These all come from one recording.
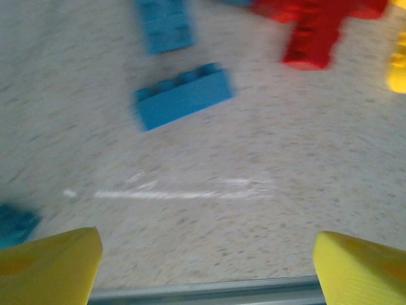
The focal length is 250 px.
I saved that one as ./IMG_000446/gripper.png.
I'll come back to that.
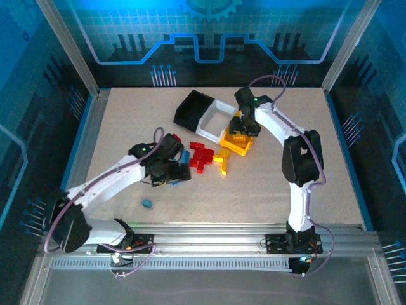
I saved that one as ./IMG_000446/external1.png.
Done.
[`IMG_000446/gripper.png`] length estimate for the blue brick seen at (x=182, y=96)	6cm
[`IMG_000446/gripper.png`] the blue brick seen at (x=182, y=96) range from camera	15cm
